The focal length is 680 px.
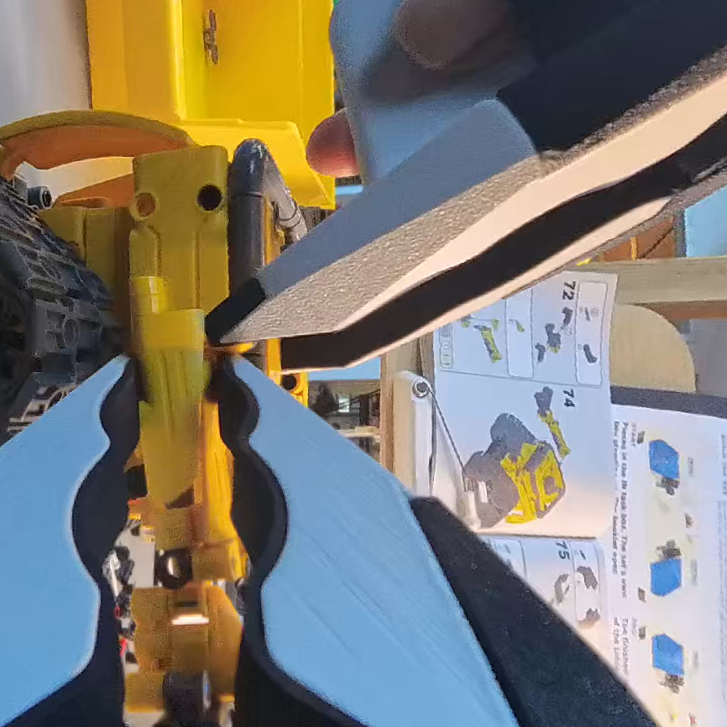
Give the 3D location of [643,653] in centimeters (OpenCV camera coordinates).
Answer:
(17.6, 19.8, 49.8)

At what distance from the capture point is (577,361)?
0.509 m

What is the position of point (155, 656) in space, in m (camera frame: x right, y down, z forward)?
(-0.044, 0.062, 0.132)

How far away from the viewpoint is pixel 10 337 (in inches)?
5.21

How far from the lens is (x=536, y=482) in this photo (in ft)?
1.561

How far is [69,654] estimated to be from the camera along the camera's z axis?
6.4 cm

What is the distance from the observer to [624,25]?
11.6cm

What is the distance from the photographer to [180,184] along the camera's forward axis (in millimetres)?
152

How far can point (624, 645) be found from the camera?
49.4 cm

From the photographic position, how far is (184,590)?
13.4 centimetres

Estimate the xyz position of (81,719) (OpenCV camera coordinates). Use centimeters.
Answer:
(-2.9, 3.6, 6.1)

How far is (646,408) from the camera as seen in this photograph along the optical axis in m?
0.538
